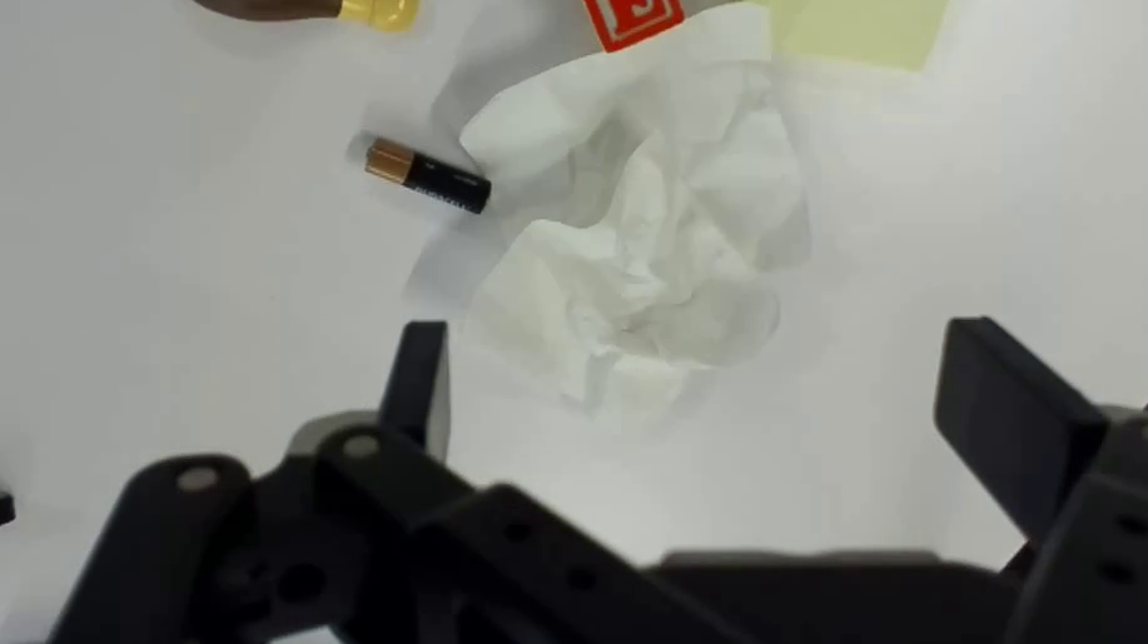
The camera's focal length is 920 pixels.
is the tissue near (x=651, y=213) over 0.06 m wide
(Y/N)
Y
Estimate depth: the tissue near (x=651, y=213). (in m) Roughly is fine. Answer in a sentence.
Seen from the camera, the tissue near (x=651, y=213) lies at a depth of 0.36 m.
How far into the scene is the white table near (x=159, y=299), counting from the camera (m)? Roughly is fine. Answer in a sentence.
The white table near (x=159, y=299) lies at roughly 0.37 m from the camera.
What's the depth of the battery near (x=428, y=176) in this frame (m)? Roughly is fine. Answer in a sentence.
Looking through the camera, the battery near (x=428, y=176) is about 0.34 m away.
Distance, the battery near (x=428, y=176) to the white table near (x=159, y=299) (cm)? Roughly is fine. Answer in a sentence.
The real-world distance between the battery near (x=428, y=176) and the white table near (x=159, y=299) is approximately 12 cm.
